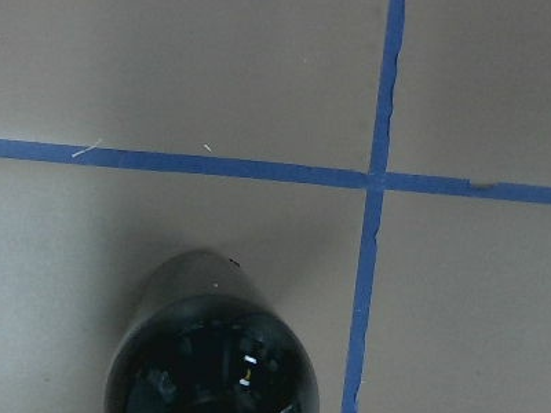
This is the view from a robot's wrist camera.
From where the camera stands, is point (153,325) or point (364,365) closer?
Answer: point (153,325)
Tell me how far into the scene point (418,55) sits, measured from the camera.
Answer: 36.4 cm
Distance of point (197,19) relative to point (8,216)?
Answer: 14.8 cm
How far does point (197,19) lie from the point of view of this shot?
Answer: 34.6 cm
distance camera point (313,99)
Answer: 35.7 cm
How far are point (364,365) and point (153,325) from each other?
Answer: 19.8 cm
